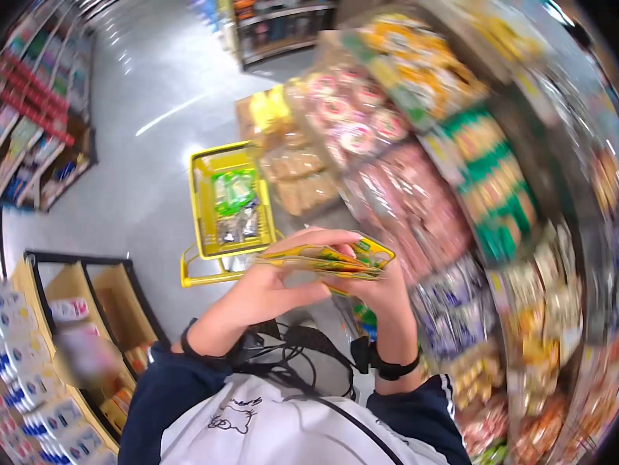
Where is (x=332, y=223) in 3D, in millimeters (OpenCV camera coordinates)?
(76, -31, 798)

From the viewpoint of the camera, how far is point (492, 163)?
0.383 meters

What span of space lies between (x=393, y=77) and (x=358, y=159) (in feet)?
0.675

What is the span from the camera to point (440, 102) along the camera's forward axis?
38.6cm

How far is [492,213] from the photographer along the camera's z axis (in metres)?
0.407

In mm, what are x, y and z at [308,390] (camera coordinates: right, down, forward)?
(1, 307, 392)

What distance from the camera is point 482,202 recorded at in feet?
1.403

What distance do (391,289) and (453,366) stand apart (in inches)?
23.94

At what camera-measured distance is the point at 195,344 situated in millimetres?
236

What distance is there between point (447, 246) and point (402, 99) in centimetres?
32.8

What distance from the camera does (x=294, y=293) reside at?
0.178 m

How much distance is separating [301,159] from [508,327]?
0.763 m

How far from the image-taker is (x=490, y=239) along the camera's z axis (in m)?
0.379

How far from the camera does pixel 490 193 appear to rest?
1.272 feet

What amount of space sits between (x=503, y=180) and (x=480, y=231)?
133 millimetres

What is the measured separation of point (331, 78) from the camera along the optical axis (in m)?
0.546

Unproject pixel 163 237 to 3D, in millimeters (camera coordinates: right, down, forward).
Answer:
(-943, 25, 1341)
